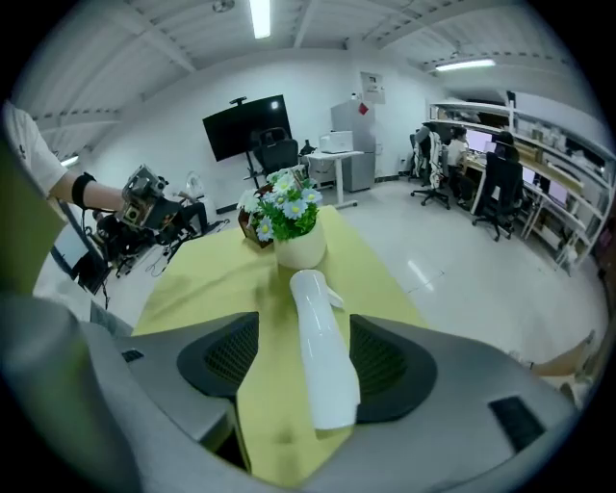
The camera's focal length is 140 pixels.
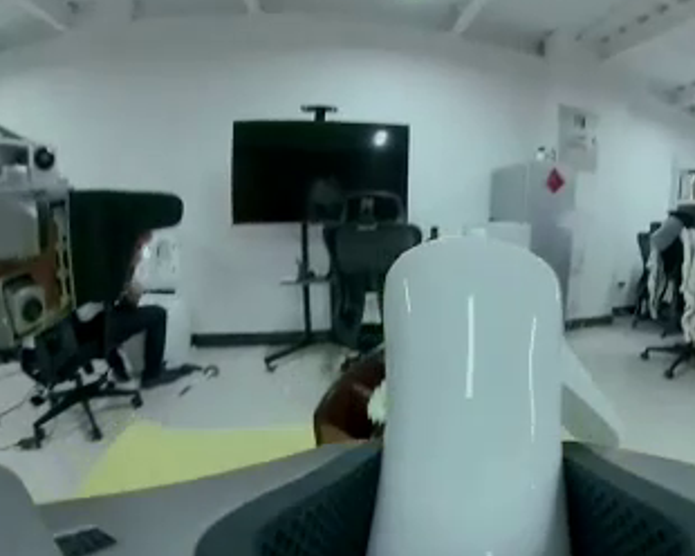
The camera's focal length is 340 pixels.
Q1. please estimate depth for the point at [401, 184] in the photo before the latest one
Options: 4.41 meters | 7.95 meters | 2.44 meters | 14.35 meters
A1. 2.44 meters

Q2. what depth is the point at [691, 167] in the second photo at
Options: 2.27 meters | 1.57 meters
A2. 2.27 meters

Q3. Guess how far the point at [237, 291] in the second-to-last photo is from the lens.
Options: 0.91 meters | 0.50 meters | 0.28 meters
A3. 0.28 meters

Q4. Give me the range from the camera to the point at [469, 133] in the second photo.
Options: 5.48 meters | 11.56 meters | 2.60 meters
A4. 2.60 meters

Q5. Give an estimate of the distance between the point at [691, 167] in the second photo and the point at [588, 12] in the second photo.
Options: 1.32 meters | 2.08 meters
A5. 2.08 meters

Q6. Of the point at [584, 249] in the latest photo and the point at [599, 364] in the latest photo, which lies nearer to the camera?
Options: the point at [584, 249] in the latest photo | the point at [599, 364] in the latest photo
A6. the point at [599, 364] in the latest photo

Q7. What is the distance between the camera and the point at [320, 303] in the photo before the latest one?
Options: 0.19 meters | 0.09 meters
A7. 0.19 meters

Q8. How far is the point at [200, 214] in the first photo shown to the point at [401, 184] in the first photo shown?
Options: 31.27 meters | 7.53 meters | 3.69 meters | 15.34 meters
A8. 3.69 meters

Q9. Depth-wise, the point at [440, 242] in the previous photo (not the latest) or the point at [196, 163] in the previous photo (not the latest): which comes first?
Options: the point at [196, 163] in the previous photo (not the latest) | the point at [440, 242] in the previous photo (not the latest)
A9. the point at [440, 242] in the previous photo (not the latest)

